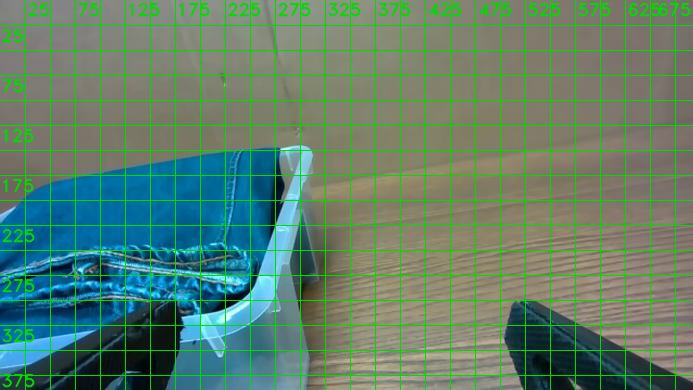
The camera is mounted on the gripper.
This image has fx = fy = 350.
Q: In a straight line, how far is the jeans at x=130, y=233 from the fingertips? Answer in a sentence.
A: Distance is 11.9 inches.
